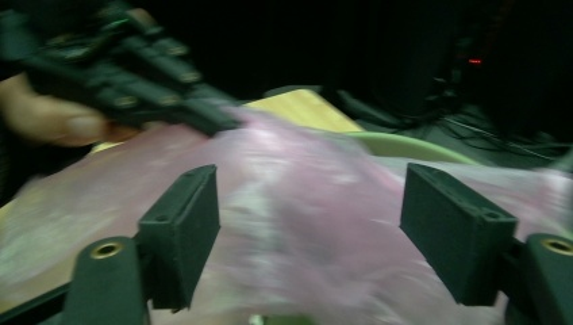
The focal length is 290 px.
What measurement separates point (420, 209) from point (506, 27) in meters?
1.954

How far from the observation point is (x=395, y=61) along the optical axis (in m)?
1.539

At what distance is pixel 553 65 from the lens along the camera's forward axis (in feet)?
4.062

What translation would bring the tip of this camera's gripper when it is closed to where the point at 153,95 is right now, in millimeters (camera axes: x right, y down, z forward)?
(-84, -44, 53)

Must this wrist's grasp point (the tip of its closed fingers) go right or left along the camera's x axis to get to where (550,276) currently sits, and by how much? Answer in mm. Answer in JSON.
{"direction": "right", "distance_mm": 41}

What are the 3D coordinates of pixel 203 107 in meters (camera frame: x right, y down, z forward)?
(-0.051, -0.034, 0.180)

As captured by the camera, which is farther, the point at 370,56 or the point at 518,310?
the point at 370,56

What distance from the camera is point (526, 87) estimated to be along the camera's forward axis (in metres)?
1.387

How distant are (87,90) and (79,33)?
5.2 cm

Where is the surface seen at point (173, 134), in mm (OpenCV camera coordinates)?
(-71, -18, 186)

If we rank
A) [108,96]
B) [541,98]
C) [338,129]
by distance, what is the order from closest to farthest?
[108,96], [338,129], [541,98]

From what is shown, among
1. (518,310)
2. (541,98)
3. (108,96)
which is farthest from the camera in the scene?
(541,98)

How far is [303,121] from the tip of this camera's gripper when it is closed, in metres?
0.498

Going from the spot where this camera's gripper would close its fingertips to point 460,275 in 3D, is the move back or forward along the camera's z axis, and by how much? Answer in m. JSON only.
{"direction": "back", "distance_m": 0.038}

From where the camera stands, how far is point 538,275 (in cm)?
5.7

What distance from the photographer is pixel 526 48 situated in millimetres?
1388

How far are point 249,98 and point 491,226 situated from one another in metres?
1.550

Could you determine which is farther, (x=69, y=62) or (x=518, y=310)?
(x=69, y=62)

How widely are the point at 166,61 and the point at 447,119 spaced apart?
196.9 centimetres

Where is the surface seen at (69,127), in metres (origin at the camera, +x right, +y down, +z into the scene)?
(-0.113, -0.018, 0.152)

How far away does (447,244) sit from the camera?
7.9 centimetres

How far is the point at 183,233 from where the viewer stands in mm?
69

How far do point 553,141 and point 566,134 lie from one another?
6.9 centimetres

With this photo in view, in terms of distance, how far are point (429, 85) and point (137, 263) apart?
5.617 ft

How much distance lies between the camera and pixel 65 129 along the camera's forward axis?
0.152 meters

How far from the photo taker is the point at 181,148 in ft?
0.605

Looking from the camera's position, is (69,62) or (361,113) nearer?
(69,62)
